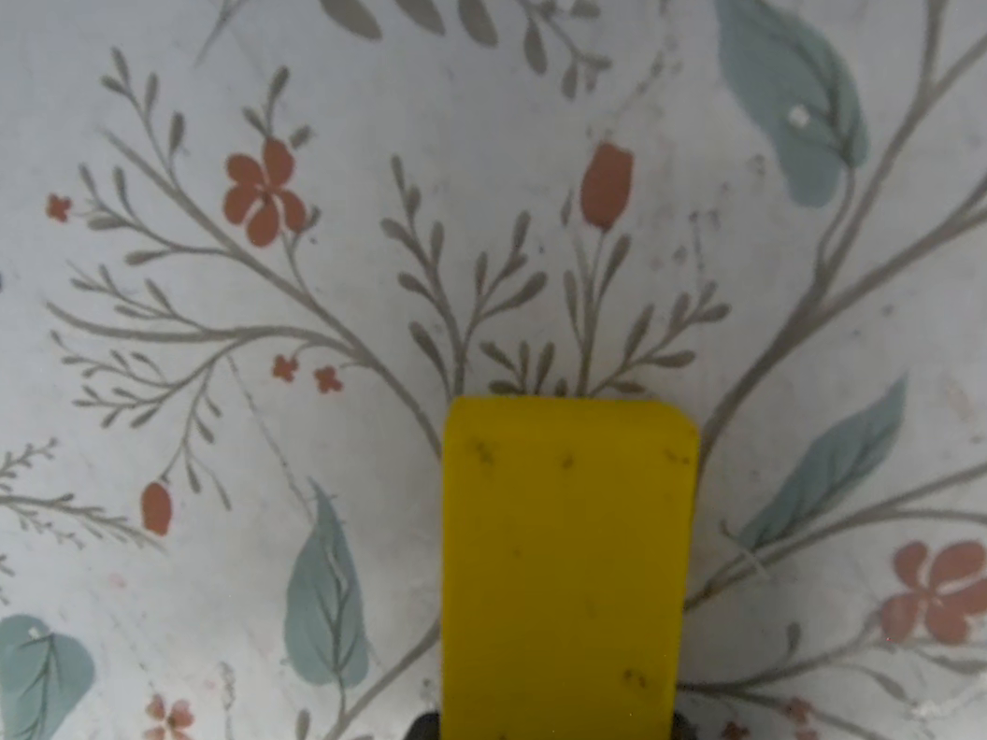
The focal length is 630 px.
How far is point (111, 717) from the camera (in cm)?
11.1
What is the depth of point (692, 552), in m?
0.09
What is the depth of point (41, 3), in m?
0.09
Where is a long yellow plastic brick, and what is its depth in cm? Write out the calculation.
Pixel: (569, 481)
Edges: (443, 679), (674, 682)
Size in pixels = sqrt((674 - 443)^2 + (682 - 679)^2) = 231 px
Real size ≈ 2.8 cm
Depth = focal length * real size / size in pixels = 630 * 2.8 / 231 = 7.6 cm
